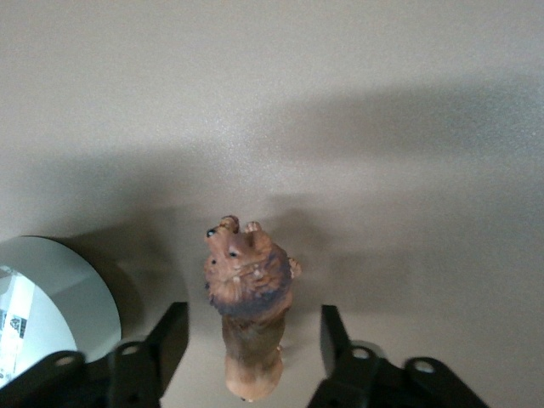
From this vantage point, how far off is point x=477, y=286, in cm?
Answer: 17 cm
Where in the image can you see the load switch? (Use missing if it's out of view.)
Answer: missing
Compare the depth of point x=507, y=214 and point x=135, y=201. Which is farther?
Answer: Point x=135, y=201
